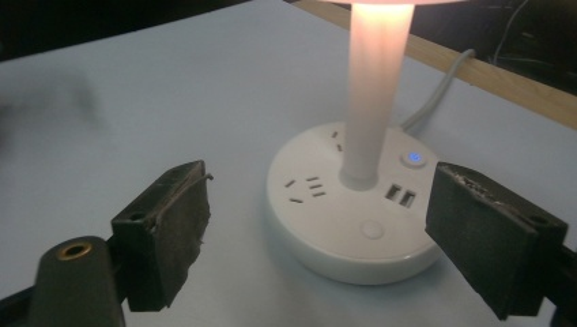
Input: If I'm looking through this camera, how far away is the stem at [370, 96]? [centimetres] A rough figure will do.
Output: 13 centimetres
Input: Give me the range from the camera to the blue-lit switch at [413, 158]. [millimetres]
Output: 189 millimetres
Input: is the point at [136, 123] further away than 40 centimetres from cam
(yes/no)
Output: no
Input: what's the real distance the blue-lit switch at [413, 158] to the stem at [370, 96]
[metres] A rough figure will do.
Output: 0.08 metres
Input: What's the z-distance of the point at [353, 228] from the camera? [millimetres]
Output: 158 millimetres
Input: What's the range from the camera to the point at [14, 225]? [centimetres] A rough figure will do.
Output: 21 centimetres
